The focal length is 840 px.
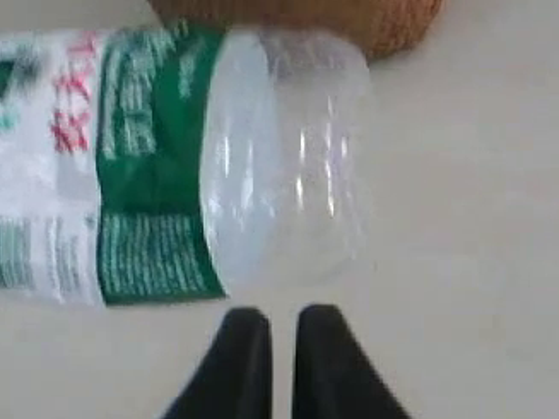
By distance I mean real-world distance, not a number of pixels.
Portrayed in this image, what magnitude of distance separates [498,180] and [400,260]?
62 mm

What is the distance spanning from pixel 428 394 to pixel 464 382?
0.016m

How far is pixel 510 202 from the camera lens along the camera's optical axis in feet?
1.319

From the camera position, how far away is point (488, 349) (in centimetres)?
36.7

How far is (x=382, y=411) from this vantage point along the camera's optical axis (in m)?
0.090

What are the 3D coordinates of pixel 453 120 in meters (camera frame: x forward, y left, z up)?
(0.441, -0.092, 0.047)

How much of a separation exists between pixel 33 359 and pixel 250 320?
37.5 cm

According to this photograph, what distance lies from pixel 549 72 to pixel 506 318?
14.1 cm

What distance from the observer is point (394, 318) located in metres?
0.392

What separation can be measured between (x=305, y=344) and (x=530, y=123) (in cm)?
34.4

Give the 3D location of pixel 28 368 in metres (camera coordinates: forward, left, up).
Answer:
(0.459, 0.134, -0.084)

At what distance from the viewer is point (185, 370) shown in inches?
16.56

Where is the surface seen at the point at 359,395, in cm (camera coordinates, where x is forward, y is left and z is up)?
(9.3, -0.9, -2.0)

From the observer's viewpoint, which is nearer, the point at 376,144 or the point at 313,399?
the point at 313,399

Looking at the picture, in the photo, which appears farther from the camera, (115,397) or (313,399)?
(115,397)

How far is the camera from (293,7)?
44.3 cm

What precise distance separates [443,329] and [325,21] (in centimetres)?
17.6

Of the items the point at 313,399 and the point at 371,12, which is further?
the point at 371,12

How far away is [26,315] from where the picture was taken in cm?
48.1

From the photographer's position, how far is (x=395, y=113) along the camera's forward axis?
0.459 m

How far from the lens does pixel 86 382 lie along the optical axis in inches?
17.29
